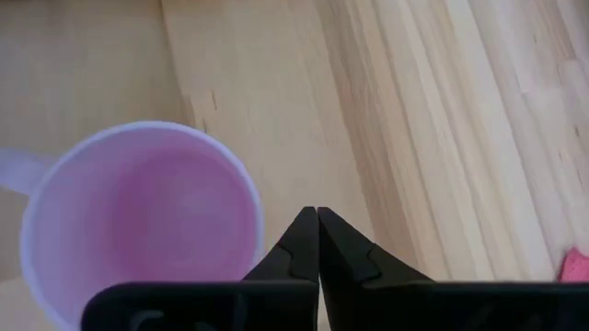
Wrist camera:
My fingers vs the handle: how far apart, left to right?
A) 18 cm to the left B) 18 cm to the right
A)
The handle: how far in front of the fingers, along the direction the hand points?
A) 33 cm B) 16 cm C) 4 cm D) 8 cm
D)
